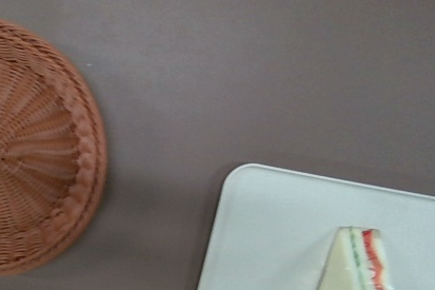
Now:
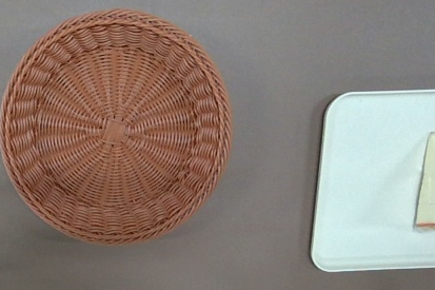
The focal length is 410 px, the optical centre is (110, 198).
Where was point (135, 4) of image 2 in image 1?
[35, 19]
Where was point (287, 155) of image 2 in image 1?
[177, 217]
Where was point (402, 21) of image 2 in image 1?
[324, 100]
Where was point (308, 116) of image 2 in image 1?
[206, 179]
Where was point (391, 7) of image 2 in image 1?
[314, 82]
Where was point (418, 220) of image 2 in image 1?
out of view
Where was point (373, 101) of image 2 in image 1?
[280, 179]
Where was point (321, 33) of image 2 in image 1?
[234, 92]
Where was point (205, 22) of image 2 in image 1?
[109, 54]
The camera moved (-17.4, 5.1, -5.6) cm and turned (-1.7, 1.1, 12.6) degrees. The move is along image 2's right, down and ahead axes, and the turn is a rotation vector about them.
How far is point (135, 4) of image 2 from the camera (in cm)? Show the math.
In image 1: (35, 19)
Lens distortion: small
Corrected for the turn = (35, 19) rotated by (1.7, -1.1, -12.6) degrees = (-13, 26)
Parallax in x = -13 - 135 = -148 px
Pixels from centre = -13 - 110 = -123 px
Depth = (focal length × move right - pixels from centre × move ahead) / parallax = (410 × (-17.4) - (-123) × (-5.6)) / (-148) = (-7134 - 688.8) / (-148) = -7822.8 / (-148) = 52.9 cm
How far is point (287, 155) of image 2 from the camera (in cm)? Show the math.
In image 1: (177, 217)
Lens distortion: small
Corrected for the turn = (177, 217) rotated by (1.7, -1.1, -12.6) degrees = (170, 191)
Parallax in x = 170 - 287 = -117 px
Pixels from centre = 170 - 110 = 60 px
Depth = (focal length × move right - pixels from centre × move ahead) / parallax = (410 × (-17.4) - 60 × (-5.6)) / (-117) = (-7134 - (-336)) / (-117) = -6798 / (-117) = 58.1 cm
